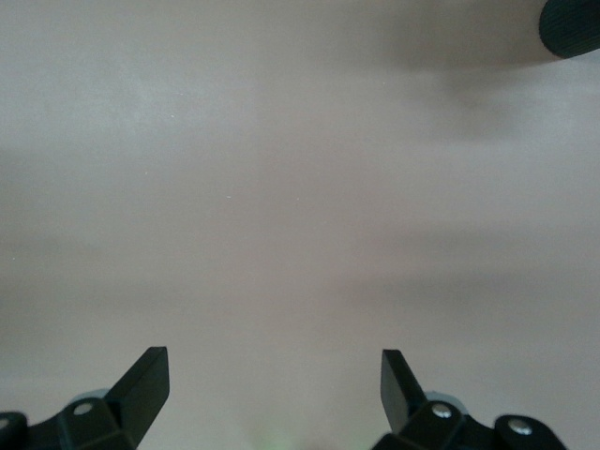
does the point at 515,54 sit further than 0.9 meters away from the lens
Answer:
no
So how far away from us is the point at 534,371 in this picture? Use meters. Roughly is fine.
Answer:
approximately 0.63 meters
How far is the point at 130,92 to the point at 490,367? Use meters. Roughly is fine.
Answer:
approximately 0.74 meters
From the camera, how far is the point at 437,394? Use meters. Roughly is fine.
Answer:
approximately 0.59 meters
